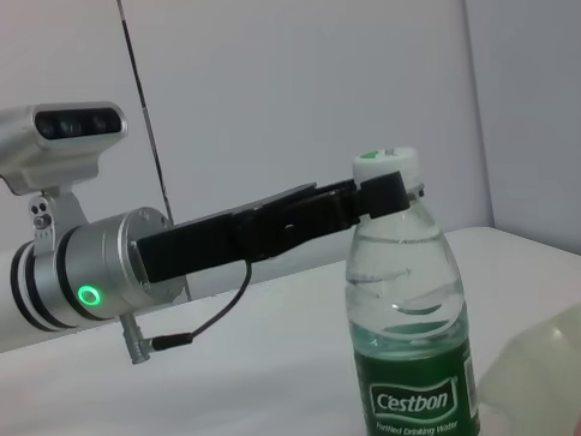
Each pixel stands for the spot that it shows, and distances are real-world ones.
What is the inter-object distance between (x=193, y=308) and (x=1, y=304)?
322mm

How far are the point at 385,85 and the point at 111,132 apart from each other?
46.6cm

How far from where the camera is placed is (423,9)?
0.827 meters

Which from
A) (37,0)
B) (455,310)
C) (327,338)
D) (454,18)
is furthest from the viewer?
(454,18)

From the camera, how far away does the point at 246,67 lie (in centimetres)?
79.0

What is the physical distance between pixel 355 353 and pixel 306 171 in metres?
0.479

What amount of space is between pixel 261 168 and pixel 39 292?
43.4 cm

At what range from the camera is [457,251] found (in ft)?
2.498

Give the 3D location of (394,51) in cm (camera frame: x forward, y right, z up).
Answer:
(82.7, 11.6, 18.7)

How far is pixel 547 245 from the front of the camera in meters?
0.728

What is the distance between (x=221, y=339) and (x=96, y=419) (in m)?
0.140

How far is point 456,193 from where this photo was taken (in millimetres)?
878

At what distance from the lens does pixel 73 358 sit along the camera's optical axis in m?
0.652

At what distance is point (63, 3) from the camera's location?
73.1 centimetres

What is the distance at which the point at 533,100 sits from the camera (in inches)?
29.74

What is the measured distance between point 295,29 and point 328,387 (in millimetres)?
430

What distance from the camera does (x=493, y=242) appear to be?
2.531 feet

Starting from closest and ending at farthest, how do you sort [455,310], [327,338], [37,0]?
[455,310] < [327,338] < [37,0]

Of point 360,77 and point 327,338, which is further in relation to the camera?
point 360,77

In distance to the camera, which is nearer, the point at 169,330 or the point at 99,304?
the point at 99,304

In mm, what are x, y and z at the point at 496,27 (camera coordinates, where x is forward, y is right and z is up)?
(784, 217, 201)

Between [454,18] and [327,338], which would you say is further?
[454,18]

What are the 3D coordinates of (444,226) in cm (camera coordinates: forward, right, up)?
(88.3, 18.6, -1.0)
